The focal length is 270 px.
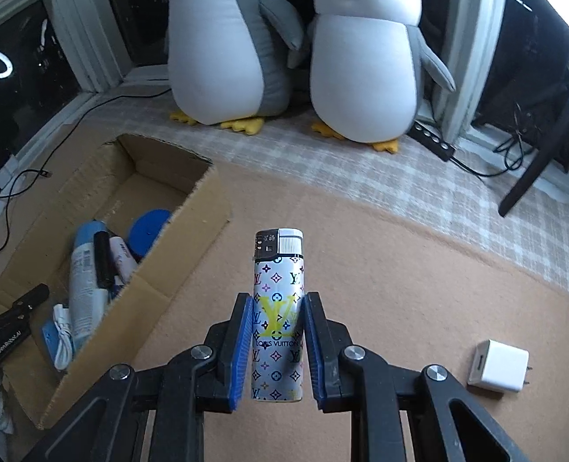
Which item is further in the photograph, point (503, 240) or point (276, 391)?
point (503, 240)

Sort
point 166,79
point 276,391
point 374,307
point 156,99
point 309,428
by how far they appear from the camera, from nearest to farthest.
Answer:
point 276,391 → point 309,428 → point 374,307 → point 156,99 → point 166,79

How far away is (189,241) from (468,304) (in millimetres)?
233

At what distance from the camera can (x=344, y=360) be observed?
0.239ft

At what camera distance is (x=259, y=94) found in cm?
28.7

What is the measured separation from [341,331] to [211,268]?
158mm

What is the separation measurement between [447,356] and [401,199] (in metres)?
0.15

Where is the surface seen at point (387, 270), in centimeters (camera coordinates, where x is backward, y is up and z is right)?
(-21.0, -3.2, 8.4)

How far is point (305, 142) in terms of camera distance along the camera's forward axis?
0.30 metres

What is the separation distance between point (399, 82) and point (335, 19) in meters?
0.09

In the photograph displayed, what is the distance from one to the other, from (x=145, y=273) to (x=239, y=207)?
0.12m

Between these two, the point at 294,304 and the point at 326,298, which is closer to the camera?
the point at 294,304

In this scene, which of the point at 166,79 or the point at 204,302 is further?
the point at 166,79

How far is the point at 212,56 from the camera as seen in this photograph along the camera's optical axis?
247 millimetres

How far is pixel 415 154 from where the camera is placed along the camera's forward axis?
0.28 metres

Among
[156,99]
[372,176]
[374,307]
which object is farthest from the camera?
[156,99]

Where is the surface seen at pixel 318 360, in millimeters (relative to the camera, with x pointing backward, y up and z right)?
(-75, -39, 10)

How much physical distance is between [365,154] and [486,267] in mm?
175

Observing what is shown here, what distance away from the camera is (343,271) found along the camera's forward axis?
213mm

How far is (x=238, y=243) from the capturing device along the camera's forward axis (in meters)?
0.23

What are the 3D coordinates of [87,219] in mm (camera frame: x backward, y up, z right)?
(-255, 13, -227)

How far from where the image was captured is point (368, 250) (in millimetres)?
221

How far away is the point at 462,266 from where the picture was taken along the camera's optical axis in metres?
0.20
